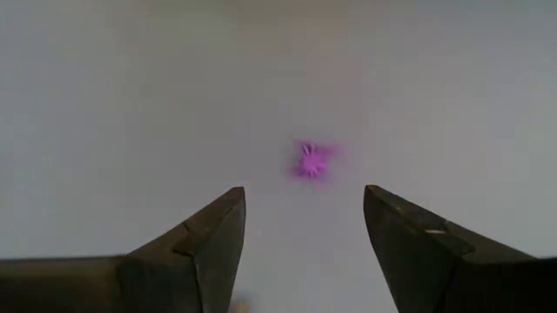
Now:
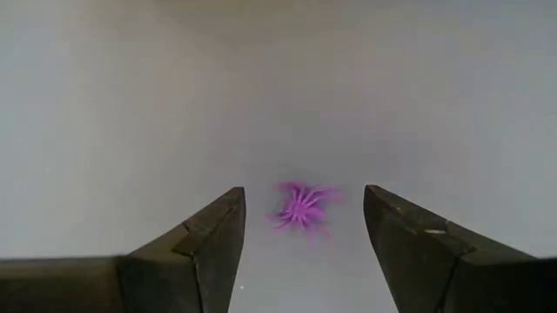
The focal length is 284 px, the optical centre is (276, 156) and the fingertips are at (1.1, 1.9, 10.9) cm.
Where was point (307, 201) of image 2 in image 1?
[318, 156]
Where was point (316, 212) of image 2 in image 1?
[327, 167]
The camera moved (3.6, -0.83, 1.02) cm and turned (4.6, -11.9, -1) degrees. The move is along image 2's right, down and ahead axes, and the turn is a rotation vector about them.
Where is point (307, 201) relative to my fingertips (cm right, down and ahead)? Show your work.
In image 1: (318, 156)
Lens distortion: small
Without the rotation = (318, 156) rotated by (-4.6, 11.9, 1) degrees = (381, 181)
Shift in x = 381 - 307 = 74 px
Pixels from centre = 381 - 276 = 105 px
Depth = (focal length * move right - pixels from centre * move ahead) / shift = (284 * 3.6 - 105 * 1.02) / 74 = (1022.4 - 107.1) / 74 = 915.3 / 74 = 12.4 cm
Right of the camera = (x - centre x) * depth / focal length = (307 - 276) * 12.4 / 284 = 1.4 cm
Down from the camera = (y - centre y) * depth / focal length = (201 - 156) * 12.4 / 284 = 2.0 cm
From the fingertips = (right, down, depth) - fingertips = (1.4, 2.0, 12.4) - (1.1, 1.9, 10.9) = (0.3, 0.1, 1.5) cm
If I closed now, would that point be between the fingertips? maybe
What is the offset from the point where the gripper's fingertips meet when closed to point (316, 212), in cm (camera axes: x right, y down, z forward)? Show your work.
In image 1: (327, 167)
Lens distortion: small
Without the rotation = (327, 167) rotated by (-4.6, 11.9, 1) degrees = (391, 193)
Shift in x = 391 - 316 = 75 px
Pixels from centre = 391 - 276 = 115 px
Depth = (focal length * move right - pixels from centre * move ahead) / shift = (284 * 3.6 - 115 * 1.02) / 75 = (1022.4 - 117.3) / 75 = 905.1 / 75 = 12.1 cm
Right of the camera = (x - centre x) * depth / focal length = (316 - 276) * 12.1 / 284 = 1.7 cm
Down from the camera = (y - centre y) * depth / focal length = (212 - 156) * 12.1 / 284 = 2.4 cm
From the fingertips = (right, down, depth) - fingertips = (1.7, 2.4, 12.1) - (1.1, 1.9, 10.9) = (0.6, 0.5, 1.2) cm
If I closed now, would that point be between the fingertips? maybe
